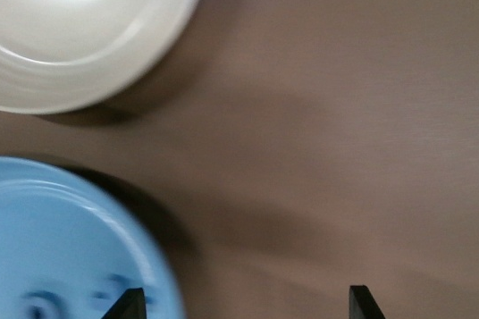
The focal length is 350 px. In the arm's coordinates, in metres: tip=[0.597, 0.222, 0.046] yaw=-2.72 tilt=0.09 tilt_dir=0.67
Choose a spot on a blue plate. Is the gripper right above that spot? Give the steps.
Blue plate: at (65, 248)
Going straight down, the gripper lands at: (260, 248)
Error right in the image ~ -0.124 m
Error up in the image ~ 0.000 m
Image right, in the arm's axes = (cos(yaw), sin(yaw)) = (cos(-2.72), sin(-2.72)) = (-0.912, -0.409)
Image up, in the arm's axes = (-sin(yaw), cos(yaw)) = (0.409, -0.912)
Move = error right * image right + error up * image up = -0.124 * (-0.912, -0.409) + 0.000 * (0.409, -0.912) = (0.113, 0.051) m
Goal = tip + move = (0.597, 0.222) + (0.113, 0.051) = (0.710, 0.273) m
Length of the move = sqrt(0.113**2 + 0.051**2) = 0.124 m
Lined up (within 0.02 m)? 0.124 >= 0.02, so no
